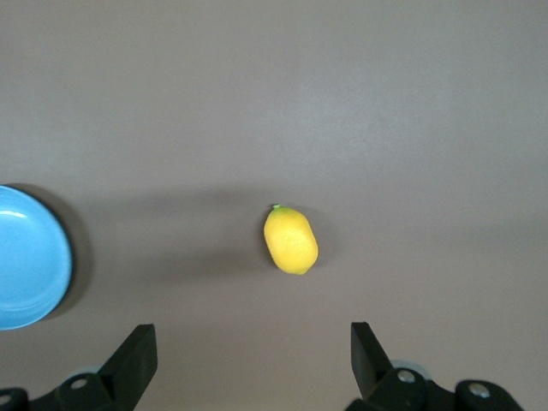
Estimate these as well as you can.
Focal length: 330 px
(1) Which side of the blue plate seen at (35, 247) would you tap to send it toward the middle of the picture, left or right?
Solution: Left.
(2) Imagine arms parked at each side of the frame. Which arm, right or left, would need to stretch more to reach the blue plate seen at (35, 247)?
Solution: Right.
